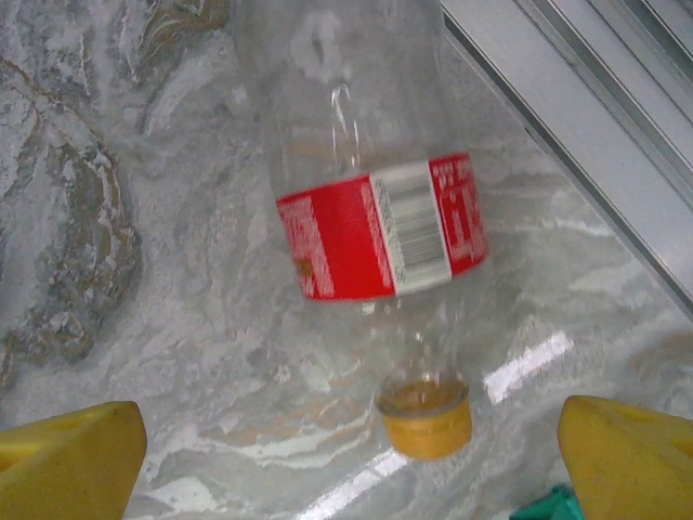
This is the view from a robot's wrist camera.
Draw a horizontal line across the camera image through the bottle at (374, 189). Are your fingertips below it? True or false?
True

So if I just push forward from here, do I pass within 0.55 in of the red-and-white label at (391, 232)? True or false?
False

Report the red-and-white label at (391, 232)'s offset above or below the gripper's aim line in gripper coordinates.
3.4 cm up

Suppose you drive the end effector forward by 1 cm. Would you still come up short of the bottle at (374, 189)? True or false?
True

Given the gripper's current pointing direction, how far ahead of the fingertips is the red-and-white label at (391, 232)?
2.8 cm

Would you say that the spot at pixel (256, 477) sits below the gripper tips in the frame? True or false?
True

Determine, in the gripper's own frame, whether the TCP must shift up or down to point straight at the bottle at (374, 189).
Up

